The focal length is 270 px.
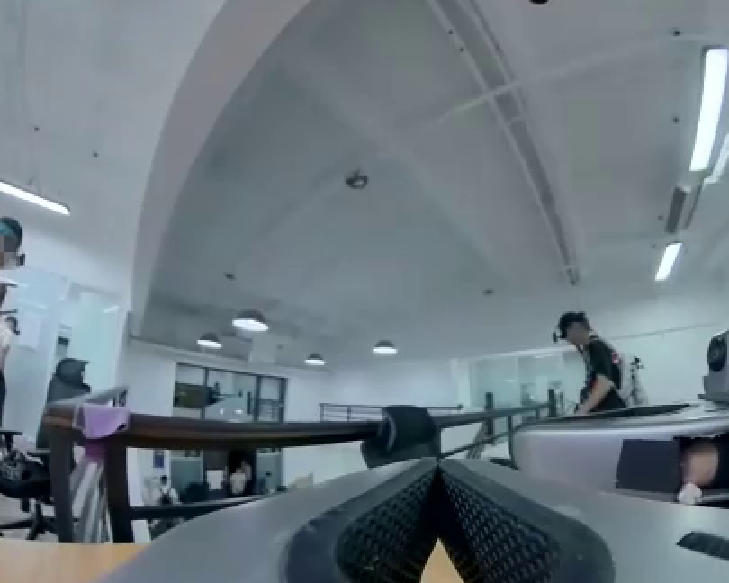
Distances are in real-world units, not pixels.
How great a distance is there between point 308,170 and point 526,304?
14.683 feet

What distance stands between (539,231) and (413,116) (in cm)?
242.8

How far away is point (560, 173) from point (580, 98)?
0.917 m

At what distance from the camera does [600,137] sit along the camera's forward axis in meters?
1.862

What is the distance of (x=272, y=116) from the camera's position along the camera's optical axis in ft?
7.982

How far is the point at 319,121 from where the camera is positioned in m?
2.469

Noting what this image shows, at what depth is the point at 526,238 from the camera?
3573mm

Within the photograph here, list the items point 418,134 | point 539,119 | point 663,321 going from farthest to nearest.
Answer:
1. point 663,321
2. point 418,134
3. point 539,119

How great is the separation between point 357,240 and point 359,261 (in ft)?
1.894

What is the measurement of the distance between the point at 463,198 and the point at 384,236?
124.8cm

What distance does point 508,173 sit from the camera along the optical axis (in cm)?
266.6

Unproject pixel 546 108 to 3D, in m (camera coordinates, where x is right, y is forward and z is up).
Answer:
(1.465, 1.830, 1.675)

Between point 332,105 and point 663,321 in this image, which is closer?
point 332,105

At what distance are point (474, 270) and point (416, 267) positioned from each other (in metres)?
1.022

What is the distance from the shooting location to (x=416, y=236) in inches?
150.81

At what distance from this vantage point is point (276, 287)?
534.8 cm

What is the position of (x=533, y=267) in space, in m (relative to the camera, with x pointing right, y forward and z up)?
(2.945, 4.200, 0.505)

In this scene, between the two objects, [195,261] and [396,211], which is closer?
[396,211]

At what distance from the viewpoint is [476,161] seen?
2.624 m

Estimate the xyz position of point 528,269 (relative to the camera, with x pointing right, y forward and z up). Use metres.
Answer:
(2.880, 4.276, 0.472)

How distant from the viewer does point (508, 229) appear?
347.7 cm

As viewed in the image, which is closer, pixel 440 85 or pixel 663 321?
pixel 440 85

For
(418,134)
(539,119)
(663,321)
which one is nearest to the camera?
(539,119)
